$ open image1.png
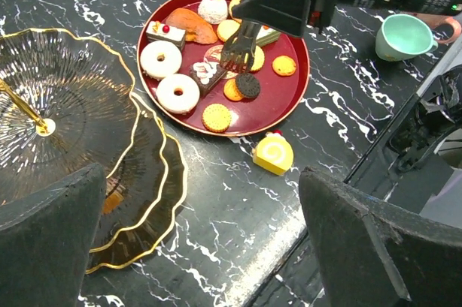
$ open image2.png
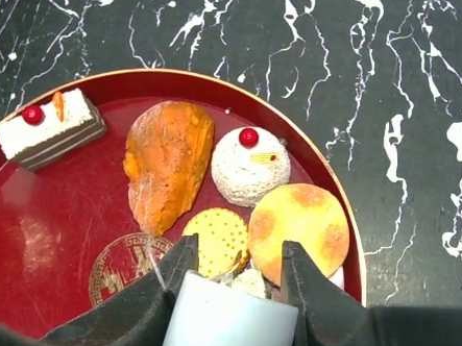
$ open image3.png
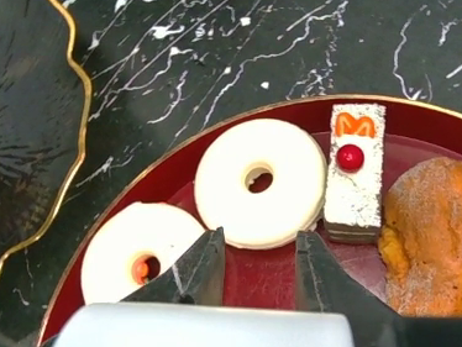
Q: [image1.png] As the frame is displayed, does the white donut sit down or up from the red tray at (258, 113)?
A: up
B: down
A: A: up
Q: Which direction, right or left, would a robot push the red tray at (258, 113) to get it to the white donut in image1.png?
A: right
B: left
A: B: left
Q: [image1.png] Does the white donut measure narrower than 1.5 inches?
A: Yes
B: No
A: B: No
